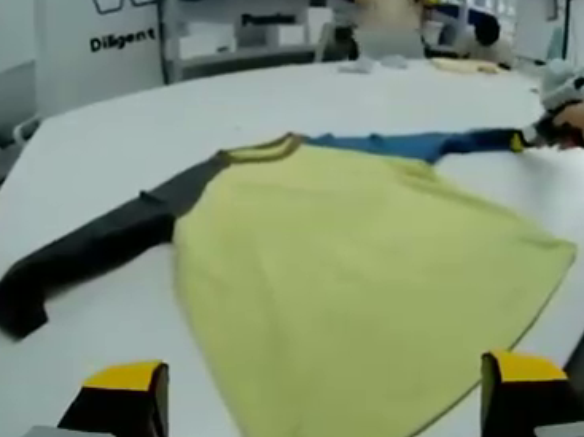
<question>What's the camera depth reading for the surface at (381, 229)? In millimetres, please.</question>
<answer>336 mm</answer>
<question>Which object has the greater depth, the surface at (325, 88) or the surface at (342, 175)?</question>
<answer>The surface at (325, 88)</answer>
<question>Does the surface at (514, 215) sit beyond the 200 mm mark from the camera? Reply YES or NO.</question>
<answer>YES</answer>
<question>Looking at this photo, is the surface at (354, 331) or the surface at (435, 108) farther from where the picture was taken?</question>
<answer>The surface at (435, 108)</answer>
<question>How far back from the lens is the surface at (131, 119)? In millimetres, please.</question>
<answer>716 mm</answer>
